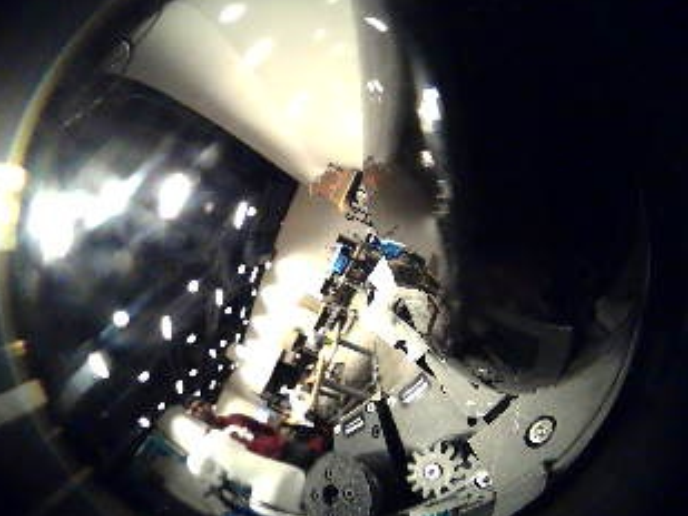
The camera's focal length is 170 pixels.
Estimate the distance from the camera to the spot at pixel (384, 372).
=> The camera's distance to the spot at pixel (384, 372) comes out to 6.2 ft.
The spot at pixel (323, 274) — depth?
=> The image puts the spot at pixel (323, 274) at a depth of 17.9 ft.
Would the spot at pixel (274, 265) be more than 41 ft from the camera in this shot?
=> Nope.
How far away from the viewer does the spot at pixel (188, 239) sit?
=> The scene depth at the spot at pixel (188, 239) is 8.5 ft.
